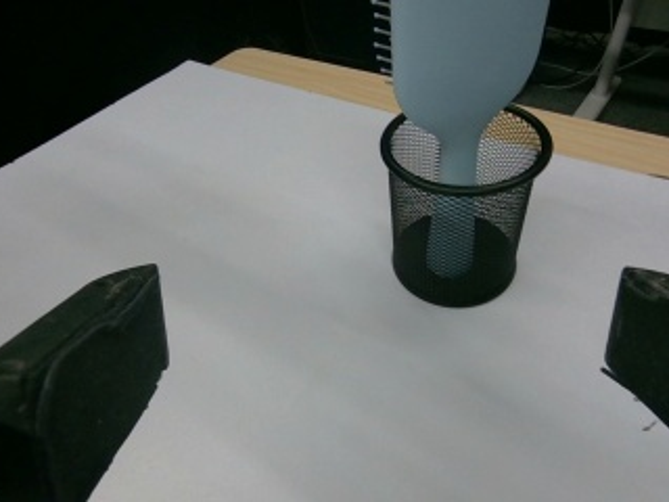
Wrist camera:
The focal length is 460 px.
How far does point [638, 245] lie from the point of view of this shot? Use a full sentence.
The photo places point [638, 245] at a depth of 301 millimetres.
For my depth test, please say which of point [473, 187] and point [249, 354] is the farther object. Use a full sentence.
Out of point [473, 187] and point [249, 354], the one further from the camera is point [249, 354].
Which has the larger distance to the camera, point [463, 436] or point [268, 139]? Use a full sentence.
Between point [268, 139] and point [463, 436], the one that lies farther from the camera is point [268, 139].
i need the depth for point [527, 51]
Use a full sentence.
The photo places point [527, 51] at a depth of 191 millimetres.
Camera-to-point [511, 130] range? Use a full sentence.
The depth of point [511, 130] is 261 millimetres.
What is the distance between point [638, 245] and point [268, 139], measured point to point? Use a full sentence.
The distance from point [638, 245] to point [268, 139] is 323 millimetres.
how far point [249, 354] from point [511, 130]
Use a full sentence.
Point [249, 354] and point [511, 130] sit about 206 millimetres from each other.
